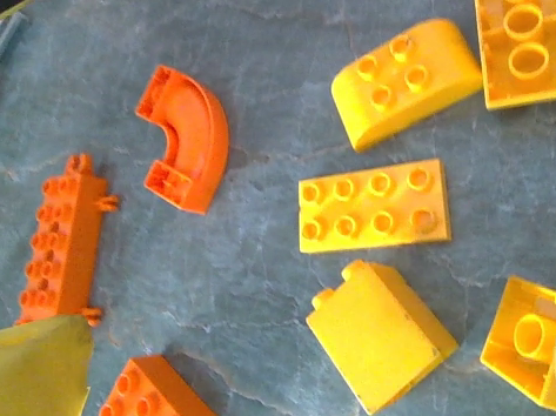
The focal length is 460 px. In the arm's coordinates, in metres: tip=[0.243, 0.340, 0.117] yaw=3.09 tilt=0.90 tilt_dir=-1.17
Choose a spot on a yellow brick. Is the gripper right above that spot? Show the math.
Yellow brick: at (383, 340)
Going straight down, the gripper lands at: (419, 331)
Offset right in the picture: about -0.012 m
Offset up in the picture: about -0.003 m
Picture right, in the arm's axes = (cos(yaw), sin(yaw)) = (cos(3.09), sin(3.09)) = (-0.999, 0.052)
Picture up, in the arm's axes = (-sin(yaw), cos(yaw)) = (-0.052, -0.999)
Move = offset right * picture right + offset up * picture up = -0.012 * (-0.999, 0.052) + (-0.003) * (-0.052, -0.999) = (0.012, 0.002) m
New position = tip + move = (0.243, 0.340) + (0.012, 0.002) = (0.255, 0.342) m
Length of the move = sqrt(0.012^2 + 0.002^2) = 0.012 m
Lined up (within 0.02 m)? 0.012 < 0.02, so yes
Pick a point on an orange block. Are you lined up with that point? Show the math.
Orange block: at (151, 410)
Going straight down, the gripper lands at: (419, 331)
Offset right in the picture: about -0.123 m
Offset up in the picture: about -0.033 m
Picture right, in the arm's axes = (cos(yaw), sin(yaw)) = (cos(3.09), sin(3.09)) = (-0.999, 0.052)
Picture up, in the arm's axes = (-sin(yaw), cos(yaw)) = (-0.052, -0.999)
Move = offset right * picture right + offset up * picture up = -0.123 * (-0.999, 0.052) + (-0.033) * (-0.052, -0.999) = (0.125, 0.027) m
New position = tip + move = (0.243, 0.340) + (0.125, 0.027) = (0.368, 0.367) m
Length of the move = sqrt(0.125^2 + 0.027^2) = 0.128 m
Lined up (within 0.02 m)? 0.128 >= 0.02, so no
